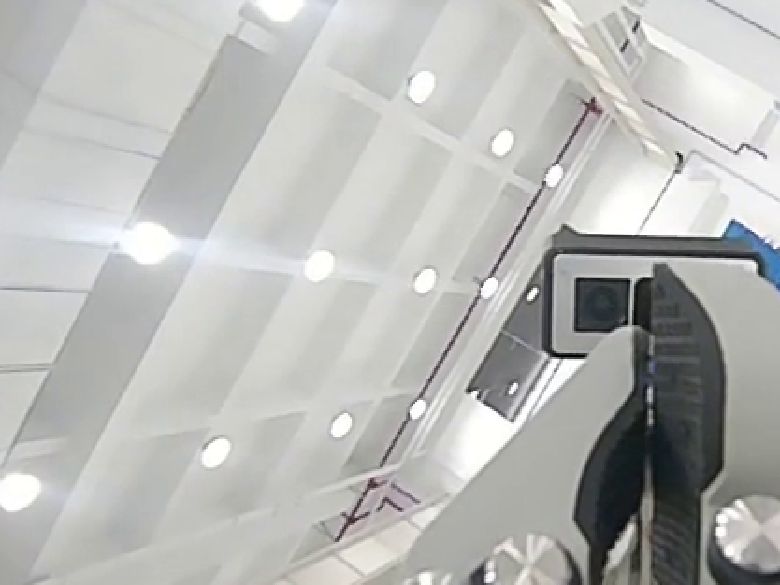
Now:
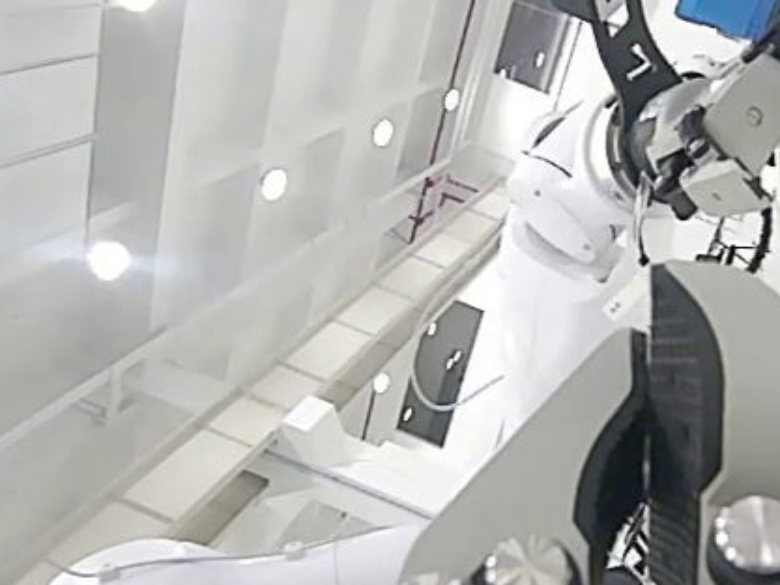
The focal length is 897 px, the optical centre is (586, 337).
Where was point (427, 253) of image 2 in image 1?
[350, 555]
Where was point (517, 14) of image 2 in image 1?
[501, 343]
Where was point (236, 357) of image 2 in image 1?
out of view
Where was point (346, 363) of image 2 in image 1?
out of view
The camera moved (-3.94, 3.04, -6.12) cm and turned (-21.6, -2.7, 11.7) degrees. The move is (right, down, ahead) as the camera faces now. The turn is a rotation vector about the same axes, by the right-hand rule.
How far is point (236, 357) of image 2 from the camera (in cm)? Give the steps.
Match in image 1: out of view, so can't triangulate
Depth by eye ≈ 546.8 cm
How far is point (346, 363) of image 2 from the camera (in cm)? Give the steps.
Match in image 1: out of view, so can't triangulate
Depth by eye ≈ 600.2 cm
